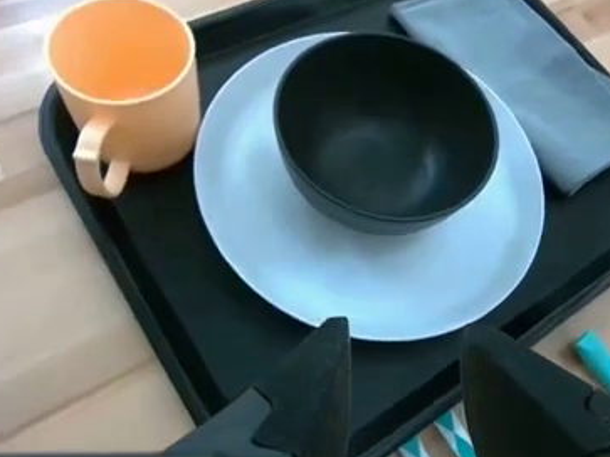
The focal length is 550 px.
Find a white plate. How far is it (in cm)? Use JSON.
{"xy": [414, 284], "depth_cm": 38.9}
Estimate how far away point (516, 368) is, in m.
0.081
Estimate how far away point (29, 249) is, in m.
0.359
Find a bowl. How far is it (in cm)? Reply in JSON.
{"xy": [383, 118], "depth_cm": 42.6}
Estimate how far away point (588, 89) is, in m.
0.483
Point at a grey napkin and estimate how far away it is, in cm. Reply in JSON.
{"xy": [585, 125], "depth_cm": 46.8}
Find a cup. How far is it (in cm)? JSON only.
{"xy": [120, 41], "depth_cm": 35.9}
